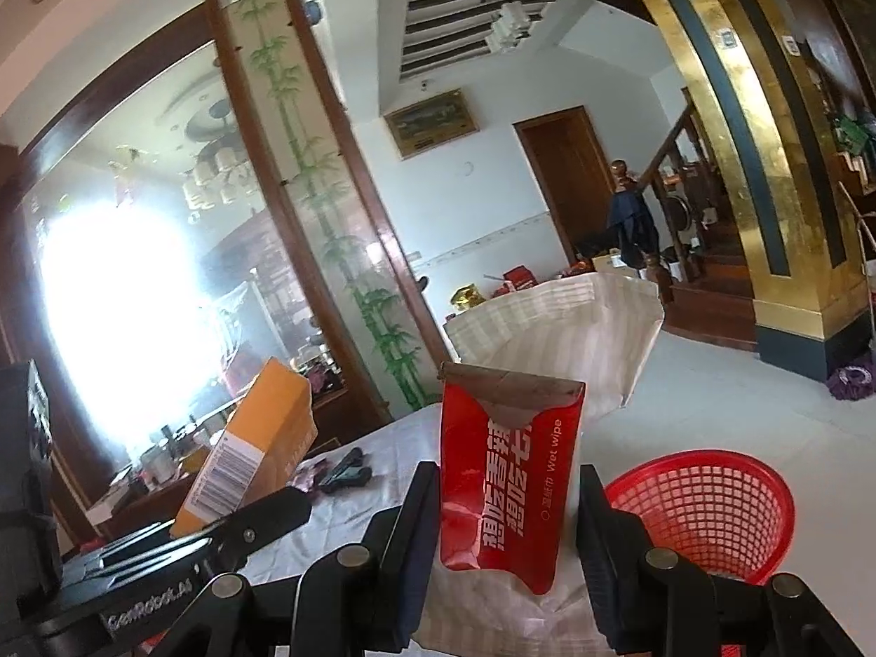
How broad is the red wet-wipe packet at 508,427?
3.3 cm
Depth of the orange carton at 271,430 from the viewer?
Around 17.7 cm.
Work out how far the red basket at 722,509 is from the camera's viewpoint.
40.1 cm or so.
